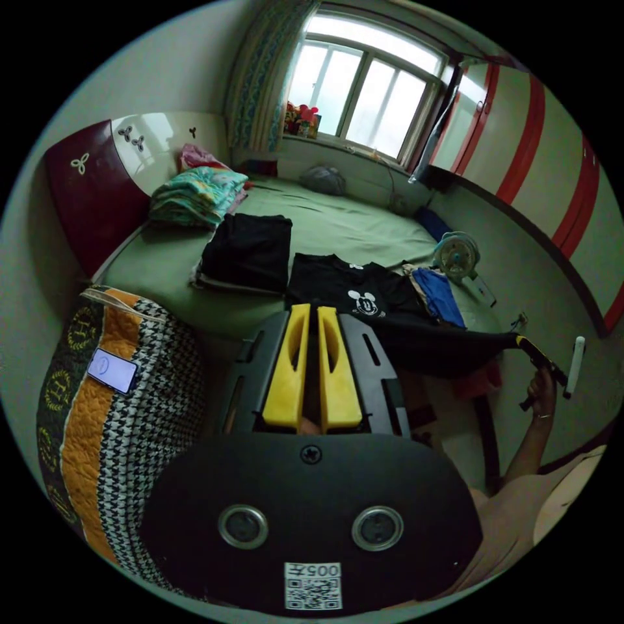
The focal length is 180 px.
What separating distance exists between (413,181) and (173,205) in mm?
2643

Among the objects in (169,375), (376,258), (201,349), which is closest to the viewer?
(169,375)

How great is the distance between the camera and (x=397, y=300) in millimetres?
937

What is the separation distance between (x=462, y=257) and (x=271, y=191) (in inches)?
73.90

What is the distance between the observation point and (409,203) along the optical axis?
222.2 cm

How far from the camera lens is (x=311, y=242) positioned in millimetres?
1062

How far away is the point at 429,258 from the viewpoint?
1432mm

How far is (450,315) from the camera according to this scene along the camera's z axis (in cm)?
91.4

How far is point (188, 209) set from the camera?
2.536ft

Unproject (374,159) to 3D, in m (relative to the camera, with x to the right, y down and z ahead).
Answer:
(0.793, -2.047, 1.782)

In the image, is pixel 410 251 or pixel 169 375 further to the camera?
pixel 410 251

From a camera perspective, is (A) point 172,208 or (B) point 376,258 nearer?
(A) point 172,208

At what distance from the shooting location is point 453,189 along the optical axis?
1.710 metres

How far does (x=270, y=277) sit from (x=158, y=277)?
0.526m

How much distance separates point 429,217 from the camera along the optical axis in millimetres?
2133

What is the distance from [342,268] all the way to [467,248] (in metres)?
1.173

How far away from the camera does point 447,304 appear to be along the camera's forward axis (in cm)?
96.5

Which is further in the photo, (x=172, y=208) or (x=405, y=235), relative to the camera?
(x=405, y=235)

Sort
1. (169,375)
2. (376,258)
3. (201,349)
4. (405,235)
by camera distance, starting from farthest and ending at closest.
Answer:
(405,235) → (376,258) → (201,349) → (169,375)

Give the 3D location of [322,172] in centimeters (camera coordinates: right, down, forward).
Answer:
(10.6, -172.1, 178.8)

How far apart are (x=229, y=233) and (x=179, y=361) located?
1.948 ft

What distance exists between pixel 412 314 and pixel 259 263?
0.803 meters

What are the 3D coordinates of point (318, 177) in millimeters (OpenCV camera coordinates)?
(59, -1644, 1802)
